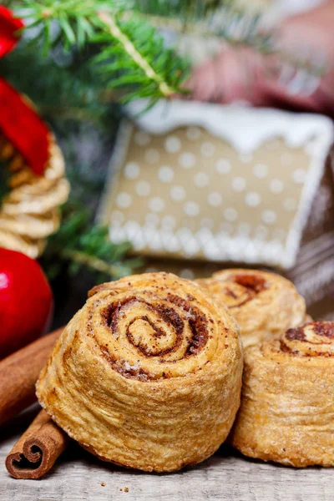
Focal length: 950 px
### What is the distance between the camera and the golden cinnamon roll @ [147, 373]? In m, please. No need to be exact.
About 0.27 metres from the camera.

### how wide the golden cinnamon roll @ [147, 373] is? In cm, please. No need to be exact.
Probably around 6 centimetres.

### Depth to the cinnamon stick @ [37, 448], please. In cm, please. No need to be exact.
It's roughly 28 centimetres from the lens.

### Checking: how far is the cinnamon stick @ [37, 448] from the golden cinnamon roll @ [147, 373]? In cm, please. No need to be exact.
Just about 4 centimetres.

